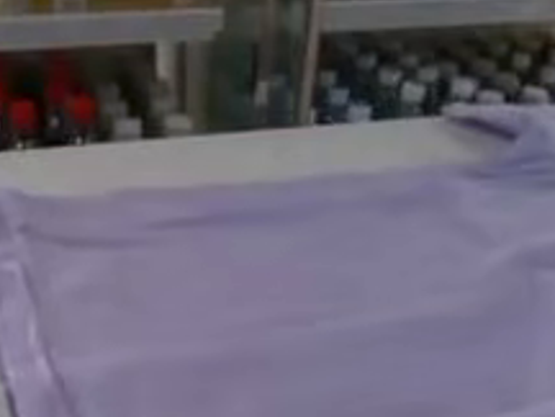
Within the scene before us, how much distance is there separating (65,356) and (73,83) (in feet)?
2.877

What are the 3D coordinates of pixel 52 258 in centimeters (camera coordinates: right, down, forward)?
(-10.6, 2.3, 39.0)

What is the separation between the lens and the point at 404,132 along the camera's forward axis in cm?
58.2

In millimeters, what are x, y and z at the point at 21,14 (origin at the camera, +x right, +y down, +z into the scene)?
(-298, -225, 972)

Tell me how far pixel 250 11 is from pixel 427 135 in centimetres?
50.1

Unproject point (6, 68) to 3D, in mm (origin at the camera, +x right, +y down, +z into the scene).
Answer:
(-367, -189, 1121)

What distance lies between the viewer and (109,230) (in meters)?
0.420

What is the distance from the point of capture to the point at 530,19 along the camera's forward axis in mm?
1263

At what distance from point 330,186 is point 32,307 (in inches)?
7.99

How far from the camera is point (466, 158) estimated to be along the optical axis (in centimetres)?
55.5

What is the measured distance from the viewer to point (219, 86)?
1.148m

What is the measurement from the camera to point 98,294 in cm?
37.2

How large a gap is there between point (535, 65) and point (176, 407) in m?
1.290

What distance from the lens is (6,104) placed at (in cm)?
104.5

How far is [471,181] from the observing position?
0.518 metres

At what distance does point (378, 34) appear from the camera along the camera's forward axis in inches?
56.60
